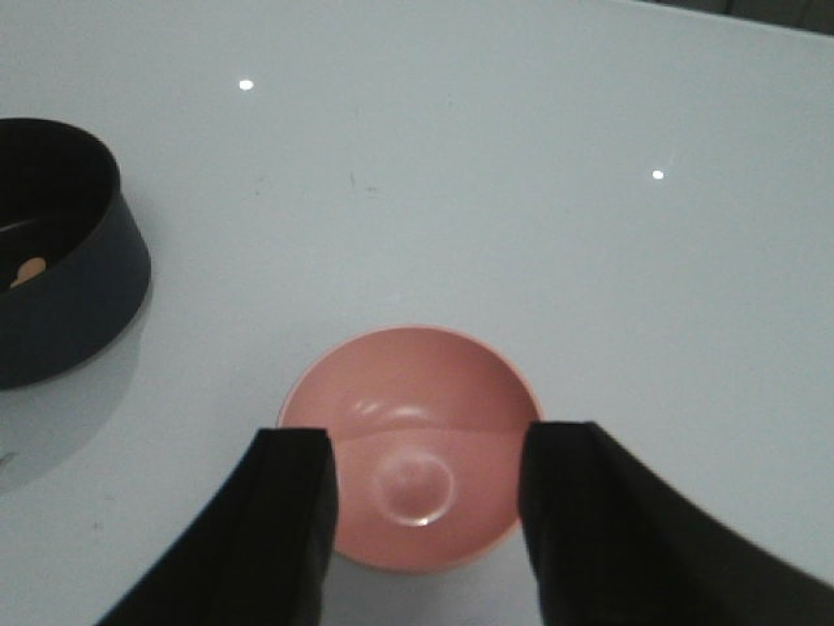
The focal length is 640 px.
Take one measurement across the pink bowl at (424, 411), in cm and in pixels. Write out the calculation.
Physical size ≈ 12.8 cm
Edge pixels: (371, 333), (475, 558)
Size in the image = √((475 − 371)² + (558 − 333)²) = 248 px
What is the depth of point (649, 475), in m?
0.093
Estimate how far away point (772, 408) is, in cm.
39.9
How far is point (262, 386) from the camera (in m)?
0.404
